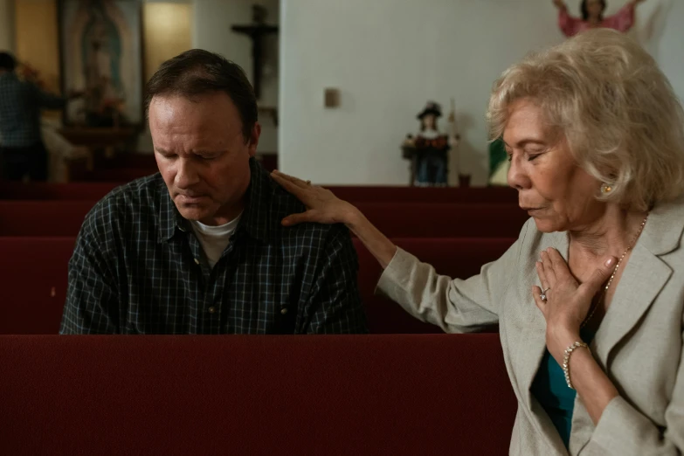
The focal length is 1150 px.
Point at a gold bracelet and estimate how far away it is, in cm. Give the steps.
Pixel: (567, 360)
Edges: (568, 387), (576, 342)
Apparent span = sqrt((576 - 568)**2 + (387 - 342)**2) = 46 px
Real span ~ 6.3 cm
Distance = focal length * real span / apparent span = 1150 * 6.3 / 46 = 157.5 cm
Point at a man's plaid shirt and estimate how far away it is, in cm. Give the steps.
Pixel: (194, 295)
Edges: (71, 264), (354, 277)
Apparent span = sqrt((354 - 71)**2 + (277 - 264)**2) = 283 px
Real span ~ 48.2 cm
Distance = focal length * real span / apparent span = 1150 * 48.2 / 283 = 195.9 cm
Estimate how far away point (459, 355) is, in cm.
167.3
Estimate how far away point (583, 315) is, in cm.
159.4
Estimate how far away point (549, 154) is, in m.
1.60
